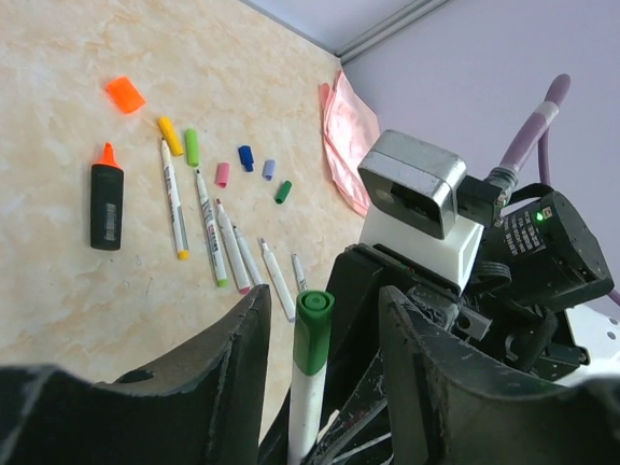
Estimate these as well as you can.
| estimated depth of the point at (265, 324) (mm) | 139 |
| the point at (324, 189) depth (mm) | 697 |
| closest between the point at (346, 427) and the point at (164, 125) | point at (346, 427) |
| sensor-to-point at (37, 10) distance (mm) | 384 |
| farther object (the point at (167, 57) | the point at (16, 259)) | point at (167, 57) |
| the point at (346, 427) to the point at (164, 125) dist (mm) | 376 |
